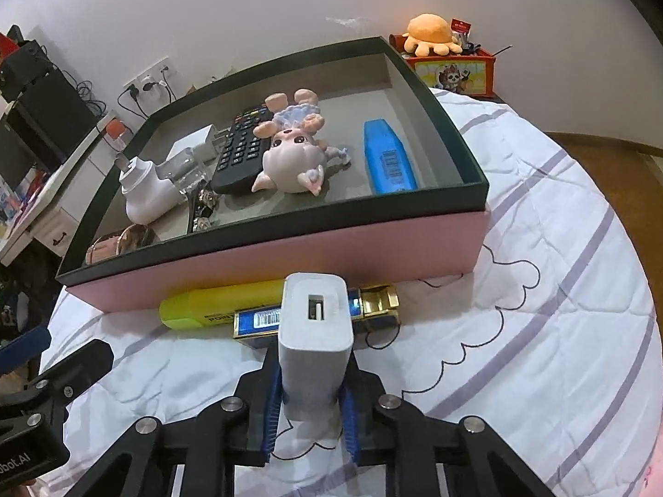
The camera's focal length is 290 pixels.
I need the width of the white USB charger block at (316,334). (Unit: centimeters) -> It measures about 2.1 centimeters.
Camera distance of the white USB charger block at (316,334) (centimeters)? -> The white USB charger block at (316,334) sits about 8.3 centimeters away.
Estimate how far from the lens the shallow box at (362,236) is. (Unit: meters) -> About 0.111 meters.
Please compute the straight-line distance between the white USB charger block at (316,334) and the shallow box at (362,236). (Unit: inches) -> 1.9 inches
